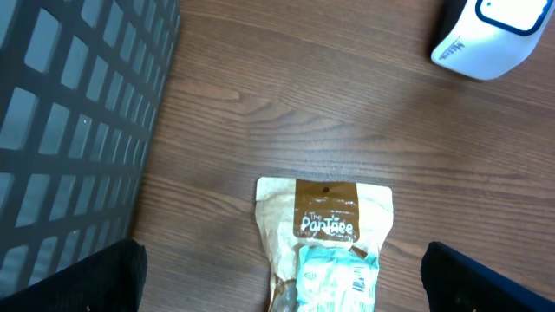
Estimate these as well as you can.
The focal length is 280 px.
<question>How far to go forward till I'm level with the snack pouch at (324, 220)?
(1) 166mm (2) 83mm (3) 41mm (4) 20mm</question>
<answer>1</answer>
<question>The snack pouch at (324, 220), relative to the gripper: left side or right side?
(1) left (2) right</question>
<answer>2</answer>
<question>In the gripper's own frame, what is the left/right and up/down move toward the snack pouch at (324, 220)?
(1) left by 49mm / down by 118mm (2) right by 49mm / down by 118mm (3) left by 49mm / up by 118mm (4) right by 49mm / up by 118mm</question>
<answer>2</answer>
